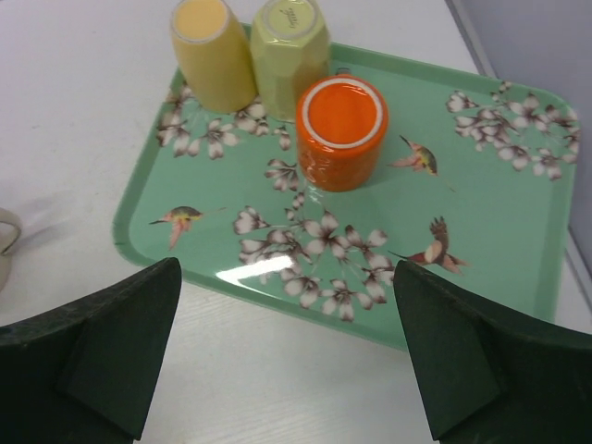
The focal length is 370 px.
### Compute the depth of the spot at pixel [280, 31] in camera coordinates. Tell me briefly.
It's about 12.3 inches away.

### Estimate depth: the spot at pixel [389, 245]. Tell me briefly.
Depth: 14.7 inches.

### Let me know the depth of the spot at pixel [502, 120]. Tell me briefly.
15.8 inches or so.

### For this image, is the spot at pixel [562, 297] less than 6 inches away from the camera?
no

### what's the real distance the spot at pixel [280, 31] to the spot at pixel [358, 42]
Tell me briefly.
About 6.5 inches, straight-line.

